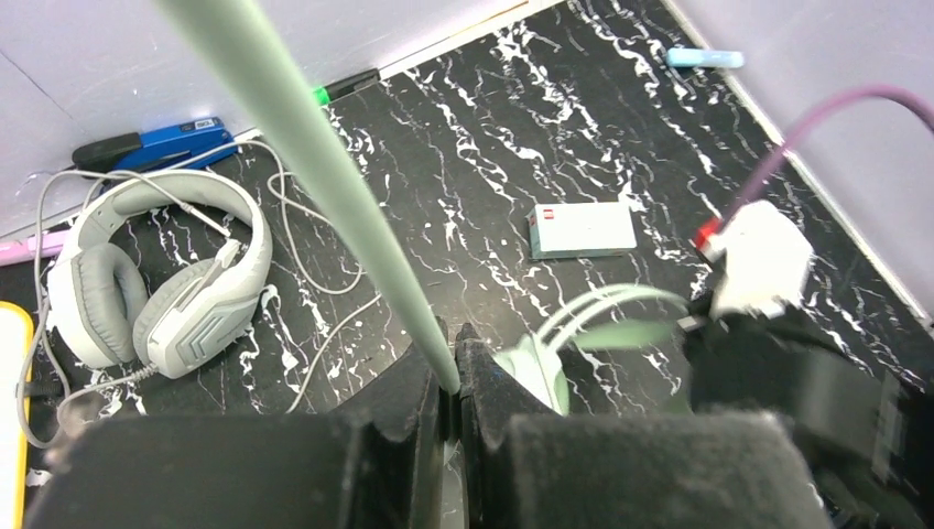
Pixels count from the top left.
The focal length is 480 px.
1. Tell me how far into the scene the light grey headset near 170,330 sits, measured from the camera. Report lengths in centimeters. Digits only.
40.0
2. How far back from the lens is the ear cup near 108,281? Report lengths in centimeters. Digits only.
41.4
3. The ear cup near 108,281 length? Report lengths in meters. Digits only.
0.105
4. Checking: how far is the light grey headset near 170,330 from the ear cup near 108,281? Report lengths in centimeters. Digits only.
7.7
